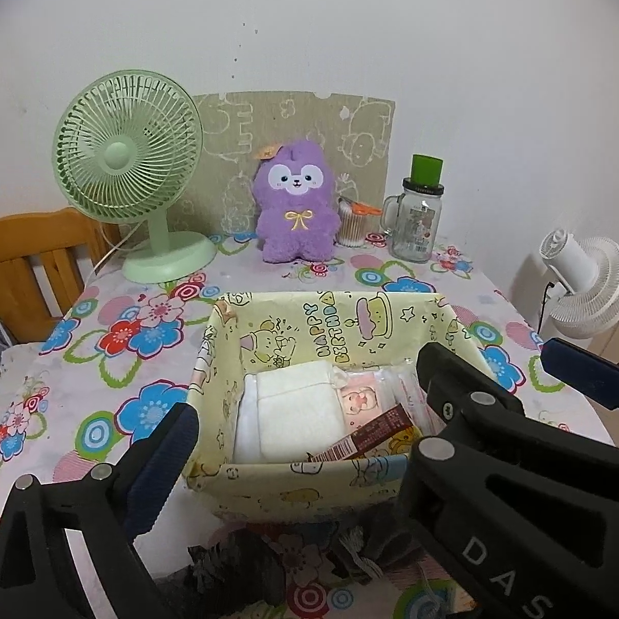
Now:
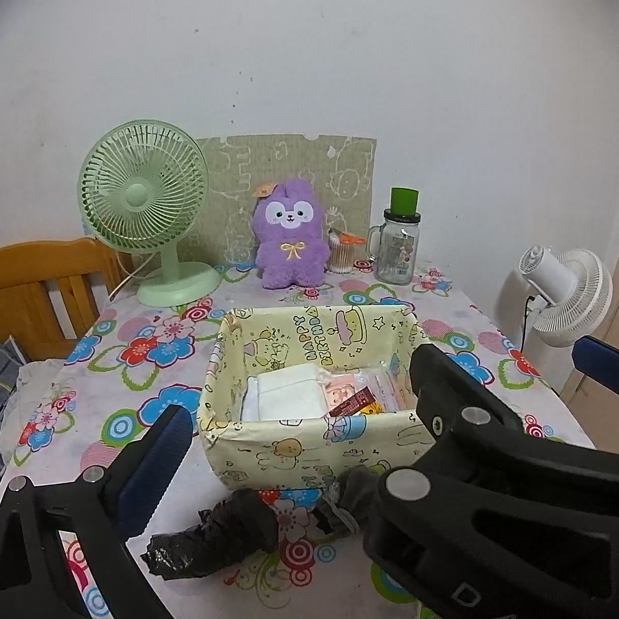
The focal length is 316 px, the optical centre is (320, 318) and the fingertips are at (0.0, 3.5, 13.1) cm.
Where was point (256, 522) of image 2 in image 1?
[258, 571]
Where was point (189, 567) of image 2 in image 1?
[181, 615]
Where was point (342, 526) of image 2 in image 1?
[364, 575]
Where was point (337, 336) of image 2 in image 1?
[356, 328]
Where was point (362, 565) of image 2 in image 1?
[383, 608]
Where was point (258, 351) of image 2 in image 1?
[258, 345]
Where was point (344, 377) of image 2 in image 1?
[361, 377]
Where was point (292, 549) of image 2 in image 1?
[302, 594]
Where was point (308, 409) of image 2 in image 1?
[322, 423]
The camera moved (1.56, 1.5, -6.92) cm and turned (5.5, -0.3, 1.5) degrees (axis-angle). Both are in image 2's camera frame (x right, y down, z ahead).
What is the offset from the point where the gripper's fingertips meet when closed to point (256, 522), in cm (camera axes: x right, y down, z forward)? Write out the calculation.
Same point in image 1: (258, 571)
Lens distortion: too large to triangulate
Estimated depth ≈ 18.9 cm
Right of the camera ≈ -4.6 cm
Down from the camera ≈ 14.7 cm
From the fingertips = (right, down, depth) − fingertips = (-4.6, 14.7, 18.9) − (0.0, 3.5, 13.1) = (-4.6, 11.2, 5.8) cm
If I closed now, would that point be between the fingertips? no
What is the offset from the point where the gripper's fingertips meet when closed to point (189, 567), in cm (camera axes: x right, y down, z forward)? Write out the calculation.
Same point in image 1: (181, 615)
Lens distortion: too large to triangulate
Estimated depth ≈ 15.4 cm
Right of the camera ≈ -9.2 cm
Down from the camera ≈ 17.3 cm
From the fingertips = (right, down, depth) − fingertips = (-9.2, 17.3, 15.4) − (0.0, 3.5, 13.1) = (-9.2, 13.8, 2.3) cm
If I closed now, would that point be between the fingertips? no
